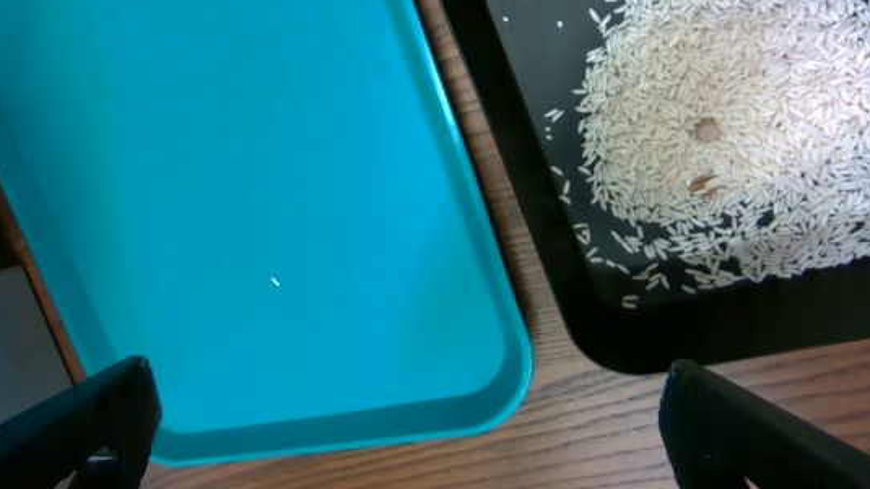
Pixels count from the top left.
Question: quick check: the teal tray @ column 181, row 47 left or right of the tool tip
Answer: left

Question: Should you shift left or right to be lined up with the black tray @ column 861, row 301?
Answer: Easy: right.

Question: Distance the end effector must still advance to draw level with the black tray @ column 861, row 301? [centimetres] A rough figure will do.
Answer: Approximately 9 cm.

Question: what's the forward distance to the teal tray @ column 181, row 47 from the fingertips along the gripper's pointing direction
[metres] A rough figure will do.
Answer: The teal tray @ column 181, row 47 is 0.22 m ahead.

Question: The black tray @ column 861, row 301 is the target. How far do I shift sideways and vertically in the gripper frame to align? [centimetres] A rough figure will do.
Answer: Go 17 cm to the right and 5 cm down.

